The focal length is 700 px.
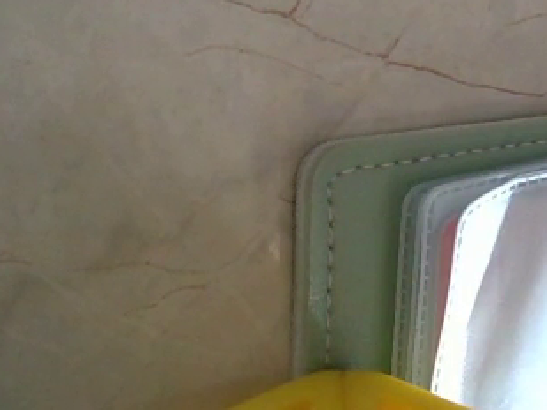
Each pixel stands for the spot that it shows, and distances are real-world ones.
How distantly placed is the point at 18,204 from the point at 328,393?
0.041 metres

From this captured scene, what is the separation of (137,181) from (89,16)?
0.70 inches

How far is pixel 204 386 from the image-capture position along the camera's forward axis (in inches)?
3.45

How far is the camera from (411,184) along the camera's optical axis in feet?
0.299

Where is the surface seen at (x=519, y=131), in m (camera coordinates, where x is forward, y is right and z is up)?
(0.100, 0.036, 0.011)

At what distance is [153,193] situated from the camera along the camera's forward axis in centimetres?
7.6

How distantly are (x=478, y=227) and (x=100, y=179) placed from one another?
0.159 feet

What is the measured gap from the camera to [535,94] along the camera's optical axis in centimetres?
10.0

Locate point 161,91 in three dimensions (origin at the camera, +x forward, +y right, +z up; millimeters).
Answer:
(73, -11, 12)

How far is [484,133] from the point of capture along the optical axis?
96mm

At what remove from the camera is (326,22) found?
8.0cm

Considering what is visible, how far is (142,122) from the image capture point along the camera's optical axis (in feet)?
0.240

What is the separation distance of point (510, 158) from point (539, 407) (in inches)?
1.59

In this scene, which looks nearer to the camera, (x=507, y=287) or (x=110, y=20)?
(x=110, y=20)

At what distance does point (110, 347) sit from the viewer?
0.080 m

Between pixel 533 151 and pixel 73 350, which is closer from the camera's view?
pixel 73 350

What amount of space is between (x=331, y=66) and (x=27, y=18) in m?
0.034

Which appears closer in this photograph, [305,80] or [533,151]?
[305,80]

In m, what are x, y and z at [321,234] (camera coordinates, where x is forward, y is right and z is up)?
(0.088, 0.006, -0.004)

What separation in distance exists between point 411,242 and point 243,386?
0.092 feet

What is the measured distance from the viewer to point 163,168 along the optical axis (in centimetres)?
7.6
